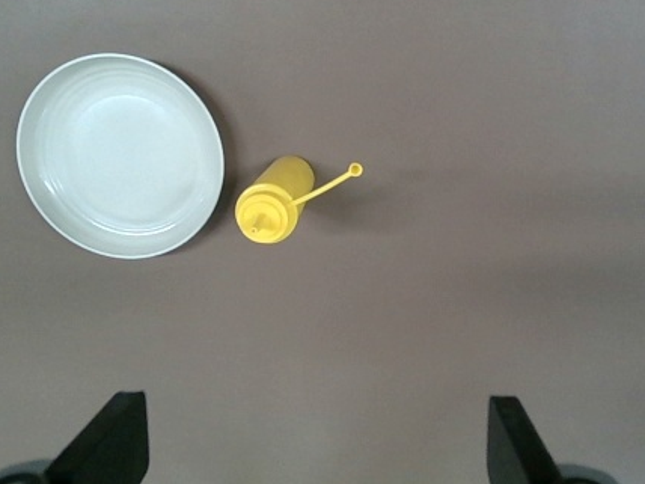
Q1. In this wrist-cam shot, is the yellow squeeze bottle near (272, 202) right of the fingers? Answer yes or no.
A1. no

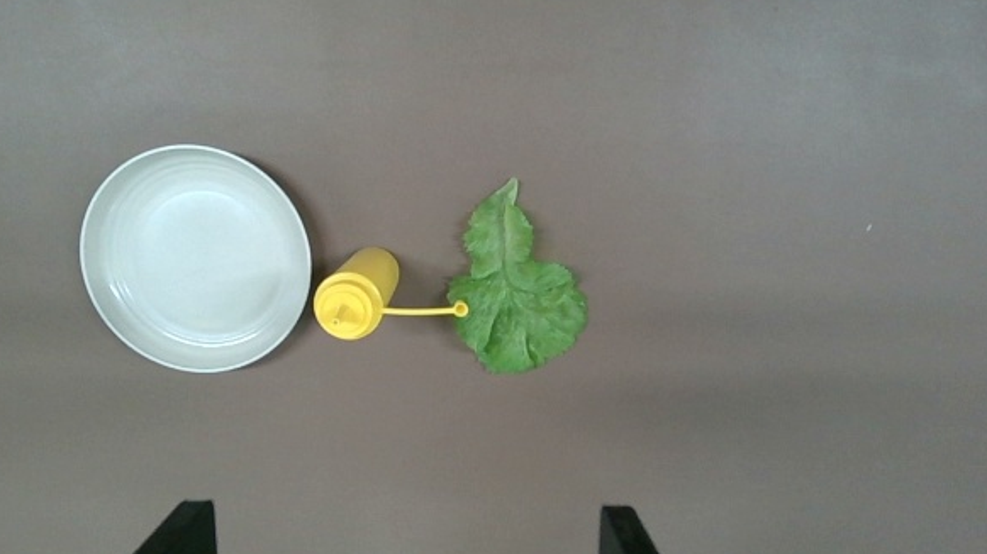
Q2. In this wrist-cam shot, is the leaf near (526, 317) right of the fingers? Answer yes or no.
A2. yes

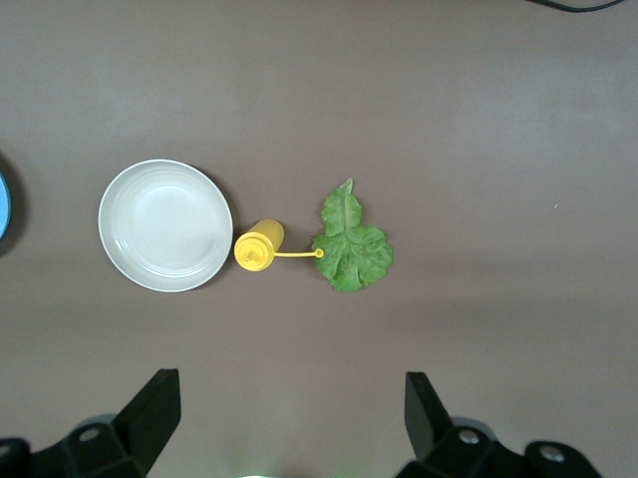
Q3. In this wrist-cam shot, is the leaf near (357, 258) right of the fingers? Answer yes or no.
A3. yes

